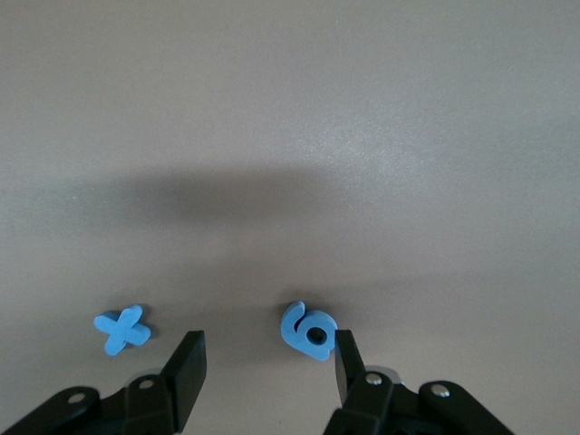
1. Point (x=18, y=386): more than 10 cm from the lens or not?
Yes
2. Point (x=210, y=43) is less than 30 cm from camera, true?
Yes
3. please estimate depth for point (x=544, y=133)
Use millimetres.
188 mm
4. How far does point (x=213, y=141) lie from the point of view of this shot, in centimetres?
18.9 cm
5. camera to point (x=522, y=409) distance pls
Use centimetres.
20.6 cm
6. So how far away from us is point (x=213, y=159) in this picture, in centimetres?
19.1 cm
